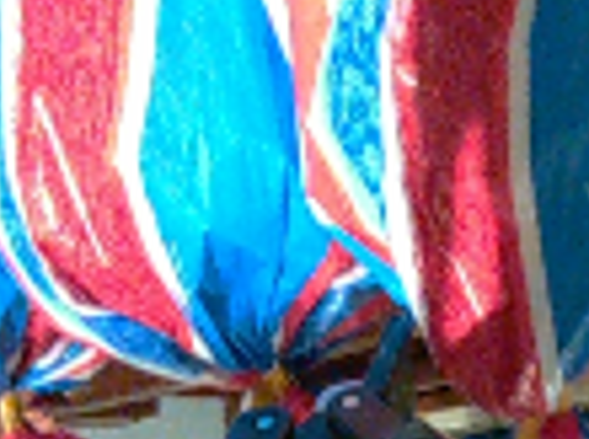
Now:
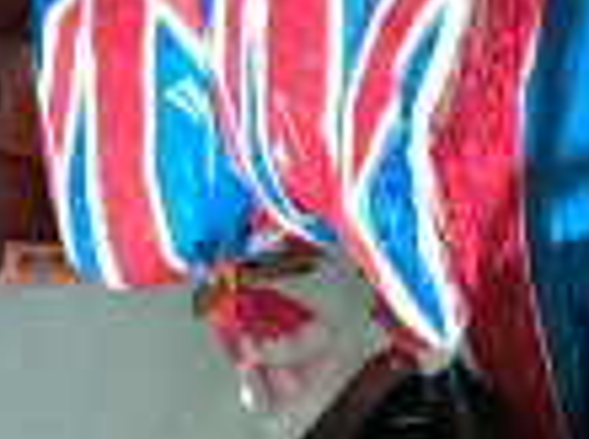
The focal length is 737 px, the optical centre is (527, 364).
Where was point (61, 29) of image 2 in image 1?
out of view
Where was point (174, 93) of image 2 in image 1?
out of view
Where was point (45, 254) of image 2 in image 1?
out of view
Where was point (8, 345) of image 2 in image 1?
out of view
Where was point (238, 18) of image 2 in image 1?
out of view
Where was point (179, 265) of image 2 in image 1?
out of view
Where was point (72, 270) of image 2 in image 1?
out of view
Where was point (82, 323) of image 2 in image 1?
out of view
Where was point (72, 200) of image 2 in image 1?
out of view
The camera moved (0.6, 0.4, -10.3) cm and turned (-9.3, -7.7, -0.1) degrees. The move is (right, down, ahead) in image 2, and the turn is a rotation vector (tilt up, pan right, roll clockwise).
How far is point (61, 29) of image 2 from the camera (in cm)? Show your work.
Same point in image 1: out of view, so can't triangulate
Depth ≈ 31.3 cm
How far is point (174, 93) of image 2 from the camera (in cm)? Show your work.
Same point in image 1: out of view, so can't triangulate
Depth ≈ 29.8 cm
